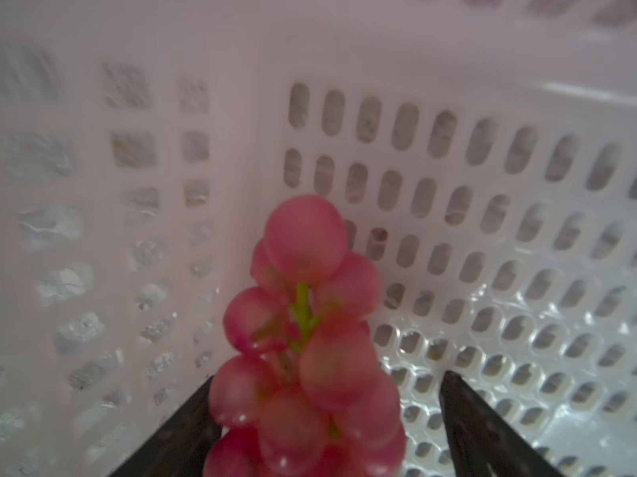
- In 3D, how far are the fingertips from the white basket near 534,225?
- 79mm away.
